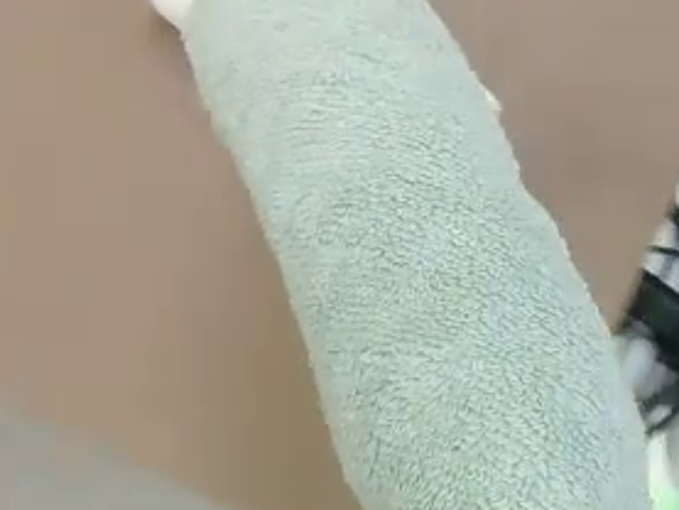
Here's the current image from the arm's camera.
> From the light teal cone towel at [425, 364], how far is point [261, 67]?
1: 9.1 centimetres 2: 5.5 centimetres 3: 15.2 centimetres
1
> Please tell me the depth of point [366, 371] as seen from the camera.
1: 29.5 centimetres 2: 14.5 centimetres
2
> How far is point [523, 11] to point [332, 109]?
1: 17.4 centimetres 2: 64.7 centimetres 3: 41.8 centimetres 4: 27.0 centimetres
3
> Estimate how far point [670, 15] lies from point [337, 84] in the physical scene.
1: 45.3 centimetres 2: 90.8 centimetres
1
> Looking at this photo, what's the depth of the light teal cone towel at [425, 364]?
1: 2.8 centimetres 2: 13.9 centimetres 3: 4.8 centimetres 4: 8.1 centimetres
2
